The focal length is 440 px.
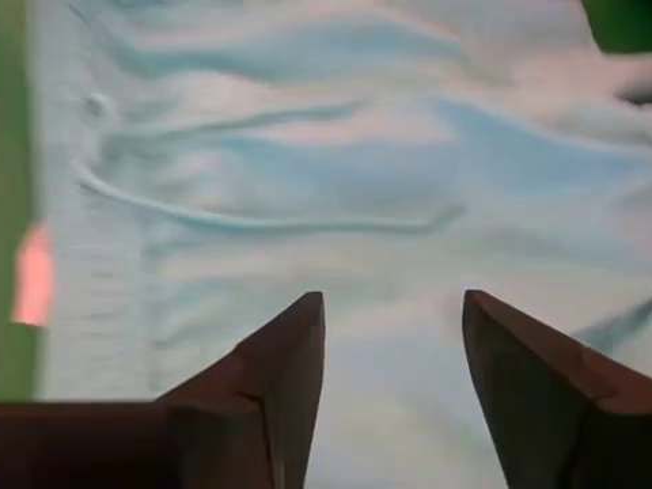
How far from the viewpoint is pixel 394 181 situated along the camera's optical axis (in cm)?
28.3

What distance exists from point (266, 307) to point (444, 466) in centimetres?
12.3

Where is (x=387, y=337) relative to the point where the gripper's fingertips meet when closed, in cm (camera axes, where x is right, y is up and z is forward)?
(1.8, -3.3, 13.3)

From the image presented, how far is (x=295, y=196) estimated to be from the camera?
0.28m

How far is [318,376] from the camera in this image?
0.09m

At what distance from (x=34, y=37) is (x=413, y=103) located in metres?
0.28

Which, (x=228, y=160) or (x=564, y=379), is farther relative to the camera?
(x=228, y=160)

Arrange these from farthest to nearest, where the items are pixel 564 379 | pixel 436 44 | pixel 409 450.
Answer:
pixel 436 44 → pixel 409 450 → pixel 564 379

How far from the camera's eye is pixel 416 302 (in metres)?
0.25

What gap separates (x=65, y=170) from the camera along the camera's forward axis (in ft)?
0.94

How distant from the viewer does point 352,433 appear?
0.723 ft

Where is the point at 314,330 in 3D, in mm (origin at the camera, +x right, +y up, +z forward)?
(-2, -17, 86)

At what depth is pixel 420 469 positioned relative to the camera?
21.2 cm

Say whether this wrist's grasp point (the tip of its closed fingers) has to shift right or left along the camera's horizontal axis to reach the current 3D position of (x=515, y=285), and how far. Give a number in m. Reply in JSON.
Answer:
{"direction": "right", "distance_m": 0.097}

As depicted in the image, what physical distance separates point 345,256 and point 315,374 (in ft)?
0.57

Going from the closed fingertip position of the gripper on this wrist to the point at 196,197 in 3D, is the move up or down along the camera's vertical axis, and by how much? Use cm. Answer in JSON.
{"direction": "up", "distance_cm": 4.8}

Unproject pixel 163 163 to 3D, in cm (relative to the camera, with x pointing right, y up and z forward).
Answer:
(-10.4, 5.2, 28.9)

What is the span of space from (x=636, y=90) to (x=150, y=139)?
362 mm

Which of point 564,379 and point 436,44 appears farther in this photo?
point 436,44

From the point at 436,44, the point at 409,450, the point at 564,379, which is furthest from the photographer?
the point at 436,44

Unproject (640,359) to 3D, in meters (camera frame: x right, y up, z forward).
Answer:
(0.177, -0.065, 0.237)

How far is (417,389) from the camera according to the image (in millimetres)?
229

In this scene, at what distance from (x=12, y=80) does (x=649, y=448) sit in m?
0.40

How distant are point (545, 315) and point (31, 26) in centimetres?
41.6

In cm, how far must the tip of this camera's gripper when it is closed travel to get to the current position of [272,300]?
14.9

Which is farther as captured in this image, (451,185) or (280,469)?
(451,185)

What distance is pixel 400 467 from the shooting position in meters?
0.21
